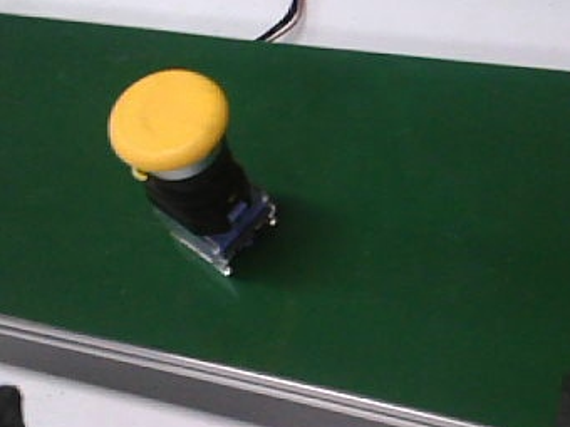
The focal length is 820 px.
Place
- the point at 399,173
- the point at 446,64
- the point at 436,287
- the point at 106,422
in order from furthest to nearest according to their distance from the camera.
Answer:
the point at 106,422
the point at 446,64
the point at 399,173
the point at 436,287

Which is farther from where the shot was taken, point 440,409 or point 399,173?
point 399,173

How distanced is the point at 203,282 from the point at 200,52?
11.3 centimetres

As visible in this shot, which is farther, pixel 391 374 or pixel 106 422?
pixel 106 422

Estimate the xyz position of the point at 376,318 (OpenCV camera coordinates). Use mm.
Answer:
(32, 37, 286)

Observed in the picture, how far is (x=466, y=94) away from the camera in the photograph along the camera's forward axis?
0.328 m

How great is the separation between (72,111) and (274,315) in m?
0.137

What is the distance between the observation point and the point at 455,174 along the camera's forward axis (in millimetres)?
310

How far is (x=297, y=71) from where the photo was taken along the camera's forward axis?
0.349m

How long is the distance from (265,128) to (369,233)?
0.218ft

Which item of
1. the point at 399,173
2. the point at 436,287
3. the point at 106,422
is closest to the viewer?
the point at 436,287

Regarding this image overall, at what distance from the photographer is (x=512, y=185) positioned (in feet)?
0.998

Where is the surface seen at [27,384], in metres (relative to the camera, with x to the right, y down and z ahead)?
(-0.117, 0.078, 0.377)

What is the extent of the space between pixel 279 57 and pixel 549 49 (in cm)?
15.1

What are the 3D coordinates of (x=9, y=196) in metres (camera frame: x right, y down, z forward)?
(-0.114, -0.007, 0.343)

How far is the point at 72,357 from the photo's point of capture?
0.325 m

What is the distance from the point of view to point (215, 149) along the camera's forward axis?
0.800 ft

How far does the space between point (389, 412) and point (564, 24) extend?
0.813ft

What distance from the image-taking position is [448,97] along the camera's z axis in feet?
1.077

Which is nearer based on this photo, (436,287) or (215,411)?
(436,287)

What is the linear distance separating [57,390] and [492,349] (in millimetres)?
200

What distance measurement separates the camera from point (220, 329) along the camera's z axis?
0.295 m

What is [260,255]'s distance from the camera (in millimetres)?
307
